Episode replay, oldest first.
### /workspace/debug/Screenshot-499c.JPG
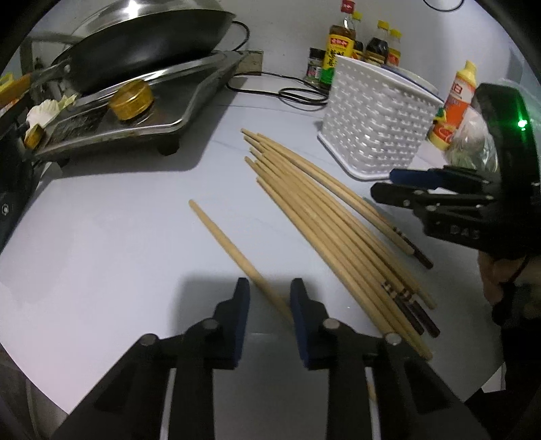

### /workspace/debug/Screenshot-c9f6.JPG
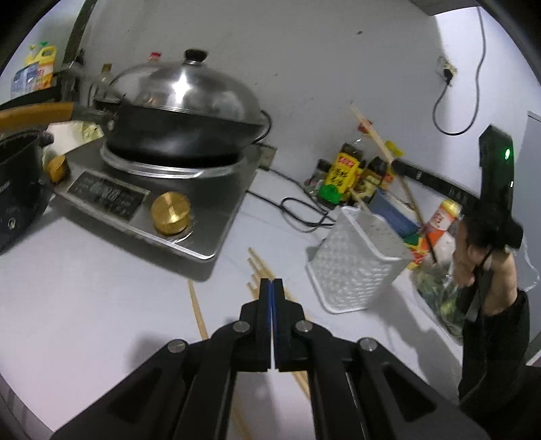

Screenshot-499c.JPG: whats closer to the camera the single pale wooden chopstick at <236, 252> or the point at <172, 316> the point at <172, 316>
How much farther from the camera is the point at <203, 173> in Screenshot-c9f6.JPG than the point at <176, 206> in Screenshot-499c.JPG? 10.7 cm
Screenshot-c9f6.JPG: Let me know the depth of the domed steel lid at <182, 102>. 20.3 cm
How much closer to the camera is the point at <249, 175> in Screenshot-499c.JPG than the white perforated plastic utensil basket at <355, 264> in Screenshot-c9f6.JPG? 3.7 cm
